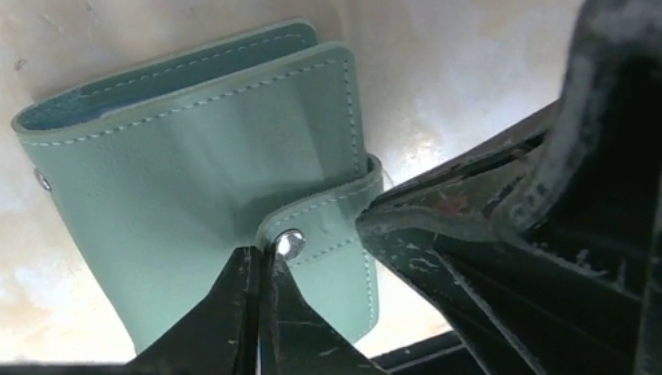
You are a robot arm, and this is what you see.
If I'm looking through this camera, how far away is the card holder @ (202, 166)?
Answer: about 13.4 centimetres
